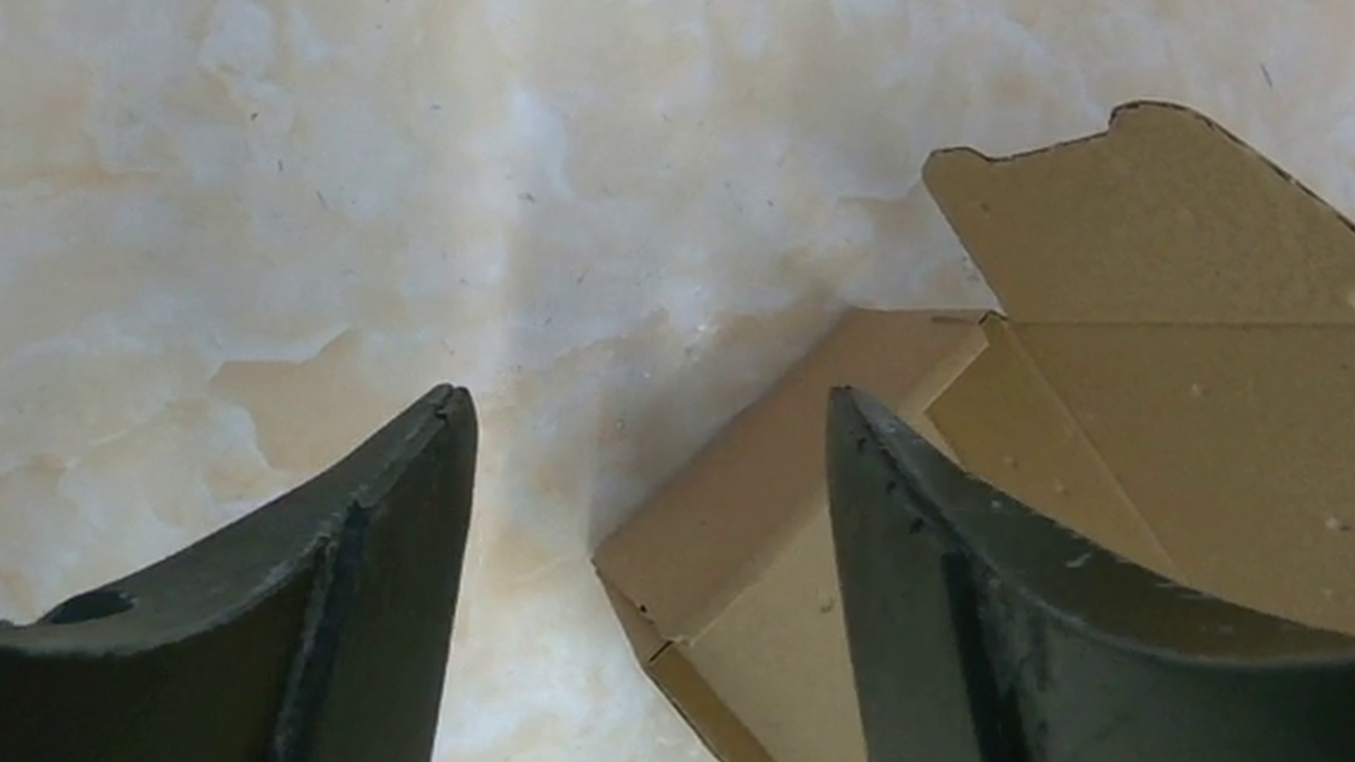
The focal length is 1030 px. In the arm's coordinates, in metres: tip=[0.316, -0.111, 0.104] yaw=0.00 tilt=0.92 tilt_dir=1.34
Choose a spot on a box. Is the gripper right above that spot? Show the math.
Box: at (1346, 449)
Where the gripper would land: (534, 373)
Error right in the picture ~ 0.103 m
Error up in the picture ~ -0.006 m
Picture right, in the arm's axes = (cos(yaw), sin(yaw)) = (cos(0.00), sin(0.00)) = (1.000, 0.000)
Picture up, in the arm's axes = (-sin(yaw), cos(yaw)) = (0.000, 1.000)
Move = error right * picture right + error up * picture up = 0.103 * (1.000, 0.000) + (-0.006) * (0.000, 1.000) = (0.103, -0.006) m
Target = tip + move = (0.316, -0.111) + (0.103, -0.006) = (0.419, -0.117) m
Distance to move = sqrt(0.103**2 + (-0.006)**2) = 0.103 m
Lined up (within 0.02 m)? 0.103 >= 0.02, so no
